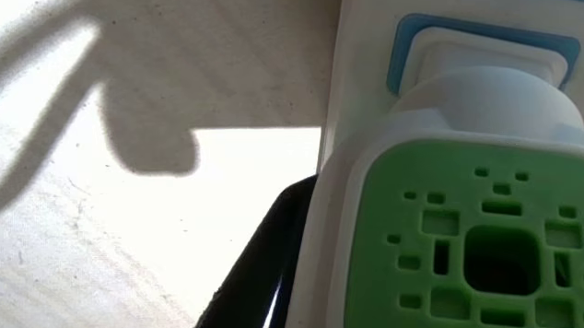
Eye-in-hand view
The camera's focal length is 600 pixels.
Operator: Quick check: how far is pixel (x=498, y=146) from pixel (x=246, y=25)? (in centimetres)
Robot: 10.2 cm
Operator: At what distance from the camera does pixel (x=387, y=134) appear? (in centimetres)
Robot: 8.8 cm
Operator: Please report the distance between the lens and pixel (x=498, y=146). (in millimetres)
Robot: 84 mm
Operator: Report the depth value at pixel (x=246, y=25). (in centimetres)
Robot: 17.1 cm
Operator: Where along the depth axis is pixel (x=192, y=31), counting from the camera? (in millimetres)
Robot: 175 mm
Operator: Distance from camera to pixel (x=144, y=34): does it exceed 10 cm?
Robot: Yes
